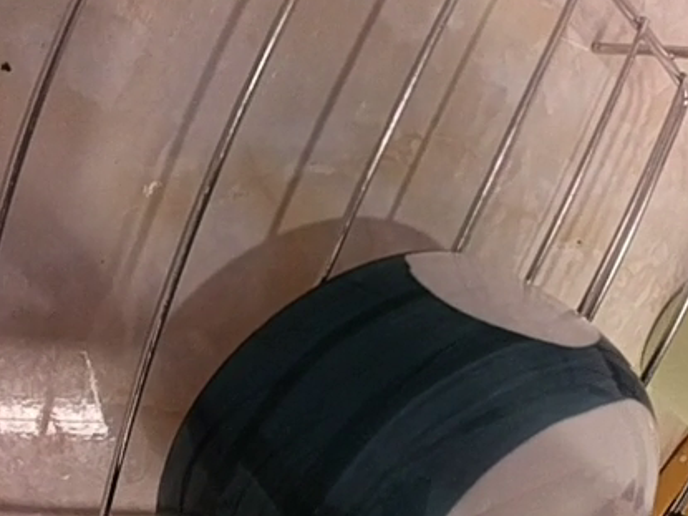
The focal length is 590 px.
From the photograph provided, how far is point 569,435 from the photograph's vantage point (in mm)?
82

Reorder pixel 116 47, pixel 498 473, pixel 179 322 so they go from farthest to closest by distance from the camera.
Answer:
pixel 179 322 → pixel 116 47 → pixel 498 473

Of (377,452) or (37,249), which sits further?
(37,249)

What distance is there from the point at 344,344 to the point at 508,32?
0.100 m

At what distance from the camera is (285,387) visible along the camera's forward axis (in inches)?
3.60

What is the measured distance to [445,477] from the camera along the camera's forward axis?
75 millimetres

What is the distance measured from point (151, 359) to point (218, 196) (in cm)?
4.0

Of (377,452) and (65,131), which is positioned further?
(65,131)

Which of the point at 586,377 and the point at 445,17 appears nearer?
the point at 586,377

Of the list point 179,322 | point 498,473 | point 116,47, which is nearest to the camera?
point 498,473

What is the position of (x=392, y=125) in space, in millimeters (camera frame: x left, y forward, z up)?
(-11, 138, 32)

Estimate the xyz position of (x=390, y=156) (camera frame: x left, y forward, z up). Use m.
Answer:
(-0.011, 0.141, 0.025)

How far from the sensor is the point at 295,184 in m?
0.131

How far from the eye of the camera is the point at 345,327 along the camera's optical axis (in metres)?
0.096

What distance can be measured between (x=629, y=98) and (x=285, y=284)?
0.138m

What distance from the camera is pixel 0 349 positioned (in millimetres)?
106

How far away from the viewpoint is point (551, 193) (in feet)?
0.591

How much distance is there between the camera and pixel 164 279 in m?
0.122

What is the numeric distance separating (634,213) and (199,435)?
190 mm

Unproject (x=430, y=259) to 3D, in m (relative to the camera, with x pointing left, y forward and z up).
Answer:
(-0.017, 0.116, 0.000)

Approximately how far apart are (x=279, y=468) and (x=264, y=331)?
27 mm

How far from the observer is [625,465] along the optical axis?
0.088m

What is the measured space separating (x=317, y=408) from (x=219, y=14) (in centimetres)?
7.5
